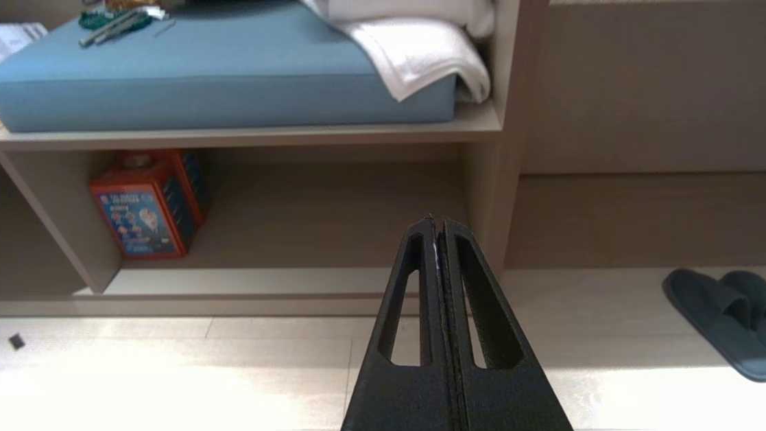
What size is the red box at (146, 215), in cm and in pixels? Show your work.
Actual size: about 20.1 cm
Edges: (127, 167), (163, 257)
Apparent size = sqrt((163 - 127)^2 + (257 - 167)^2) = 97 px
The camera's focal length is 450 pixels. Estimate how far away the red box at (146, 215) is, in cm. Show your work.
Distance from the camera = focal length * actual size / apparent size = 450 * 20.1 / 97 = 93.2 cm
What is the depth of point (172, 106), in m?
0.668
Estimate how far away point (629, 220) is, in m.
1.151
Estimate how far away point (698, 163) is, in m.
1.270
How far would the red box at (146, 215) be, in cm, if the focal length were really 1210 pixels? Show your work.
Distance from the camera = focal length * actual size / apparent size = 1210 * 20.1 / 97 = 250.7 cm
